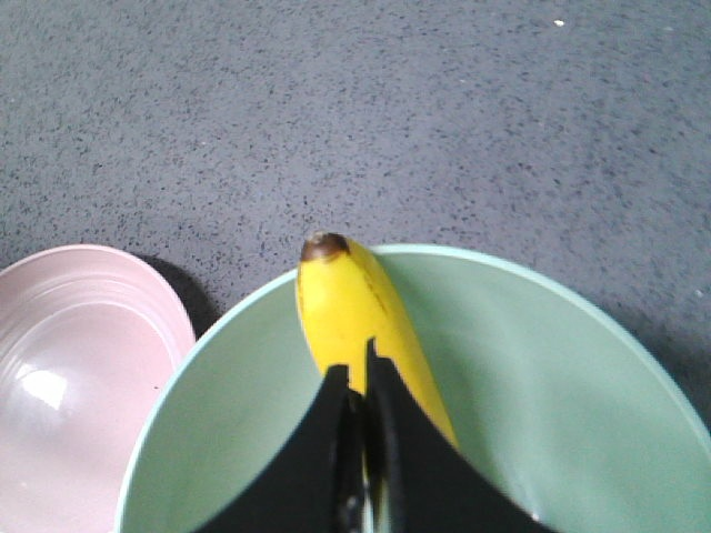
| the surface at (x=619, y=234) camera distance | 28 cm. |
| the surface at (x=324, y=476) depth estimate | 7 cm. |
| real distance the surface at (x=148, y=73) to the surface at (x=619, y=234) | 34 cm. |
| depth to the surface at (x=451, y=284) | 21 cm. |
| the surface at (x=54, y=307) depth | 35 cm. |
